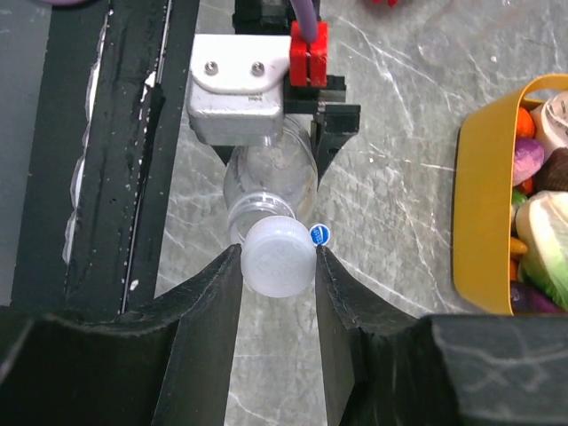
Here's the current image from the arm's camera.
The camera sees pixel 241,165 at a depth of 18.8 centimeters.
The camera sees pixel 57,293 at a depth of 39.2 centimeters.
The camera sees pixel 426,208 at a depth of 50.0 centimeters.
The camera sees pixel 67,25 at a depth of 39.3 centimeters.
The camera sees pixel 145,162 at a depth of 42.0 centimeters.
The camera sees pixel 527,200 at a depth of 43.6 centimeters.
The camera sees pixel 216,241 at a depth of 43.6 centimeters.
